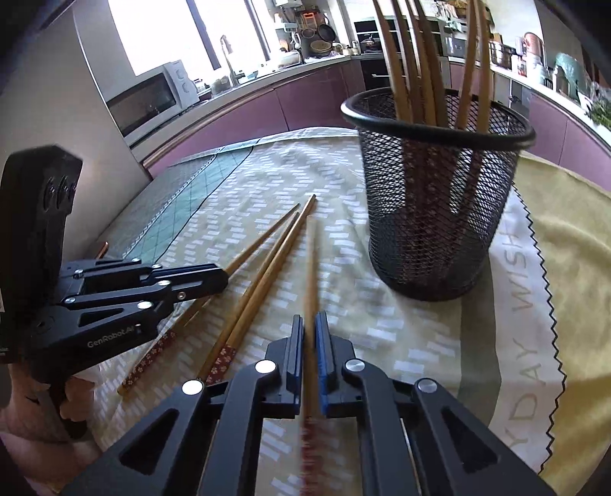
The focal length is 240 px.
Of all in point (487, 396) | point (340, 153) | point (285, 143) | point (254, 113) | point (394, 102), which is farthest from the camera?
point (254, 113)

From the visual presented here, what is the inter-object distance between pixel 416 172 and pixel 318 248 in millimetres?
103

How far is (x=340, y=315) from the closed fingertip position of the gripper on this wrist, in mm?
19

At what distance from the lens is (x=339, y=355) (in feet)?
0.29

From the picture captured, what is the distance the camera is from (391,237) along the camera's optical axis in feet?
0.35

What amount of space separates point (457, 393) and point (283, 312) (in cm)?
10.8

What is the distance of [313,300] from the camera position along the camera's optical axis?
0.14 m

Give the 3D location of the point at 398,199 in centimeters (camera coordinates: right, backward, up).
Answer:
(3.7, -8.7, 2.6)

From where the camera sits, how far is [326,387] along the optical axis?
73 mm

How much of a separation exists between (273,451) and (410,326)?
0.319 ft

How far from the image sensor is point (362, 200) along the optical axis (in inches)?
7.37

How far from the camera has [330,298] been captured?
139 millimetres

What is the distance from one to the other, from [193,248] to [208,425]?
18.0cm

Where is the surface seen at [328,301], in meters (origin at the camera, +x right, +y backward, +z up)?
(0.013, -0.138, -0.022)

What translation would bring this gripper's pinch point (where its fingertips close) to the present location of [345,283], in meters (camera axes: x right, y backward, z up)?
(0.022, -0.013, 0.025)

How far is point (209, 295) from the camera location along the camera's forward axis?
0.15 metres

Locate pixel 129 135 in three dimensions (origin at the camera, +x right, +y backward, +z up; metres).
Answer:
(-0.611, -0.538, 0.444)

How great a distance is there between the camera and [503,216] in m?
0.14

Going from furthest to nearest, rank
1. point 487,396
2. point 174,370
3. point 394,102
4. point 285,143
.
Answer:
point 285,143 → point 174,370 → point 394,102 → point 487,396

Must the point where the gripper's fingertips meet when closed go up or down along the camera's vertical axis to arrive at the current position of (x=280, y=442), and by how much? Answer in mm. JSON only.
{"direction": "down", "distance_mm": 53}

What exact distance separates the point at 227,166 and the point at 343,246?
252mm

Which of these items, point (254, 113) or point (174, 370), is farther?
point (254, 113)

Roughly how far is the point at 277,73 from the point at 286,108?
20.0cm

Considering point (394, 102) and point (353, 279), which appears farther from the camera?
point (353, 279)

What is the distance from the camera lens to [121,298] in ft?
0.31

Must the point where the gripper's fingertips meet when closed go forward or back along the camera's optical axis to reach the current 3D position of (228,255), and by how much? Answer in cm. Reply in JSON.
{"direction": "forward", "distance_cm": 5.9}

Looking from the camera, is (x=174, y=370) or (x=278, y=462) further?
(x=174, y=370)
